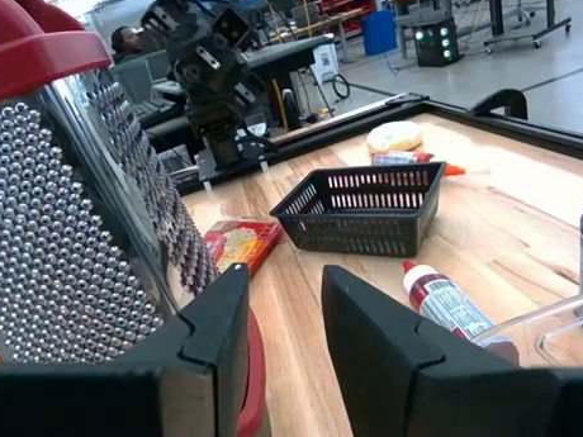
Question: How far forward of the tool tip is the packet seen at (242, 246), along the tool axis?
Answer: Approx. 34.0 cm.

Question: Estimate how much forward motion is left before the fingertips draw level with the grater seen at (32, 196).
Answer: Around 4.7 cm forward.

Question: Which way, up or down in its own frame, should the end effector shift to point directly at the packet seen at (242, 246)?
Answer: It's down.

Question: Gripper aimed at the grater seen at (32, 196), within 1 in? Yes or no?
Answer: No.

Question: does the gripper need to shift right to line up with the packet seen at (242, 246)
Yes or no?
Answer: No.

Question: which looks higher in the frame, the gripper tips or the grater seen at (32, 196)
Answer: In the frame, the grater seen at (32, 196) appears higher than the gripper tips.

